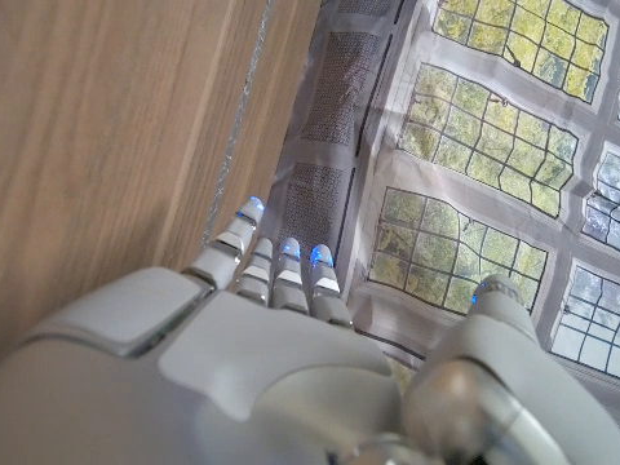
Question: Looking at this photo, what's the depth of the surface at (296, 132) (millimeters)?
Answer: approx. 569 mm

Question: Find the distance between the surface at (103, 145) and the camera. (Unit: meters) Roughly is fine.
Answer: approx. 0.14 m

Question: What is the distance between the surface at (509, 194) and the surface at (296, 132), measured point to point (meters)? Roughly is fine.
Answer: approx. 0.41 m

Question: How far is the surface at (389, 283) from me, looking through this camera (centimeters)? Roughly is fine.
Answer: approx. 53 cm

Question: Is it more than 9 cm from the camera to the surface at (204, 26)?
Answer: yes

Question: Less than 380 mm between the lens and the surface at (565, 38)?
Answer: no

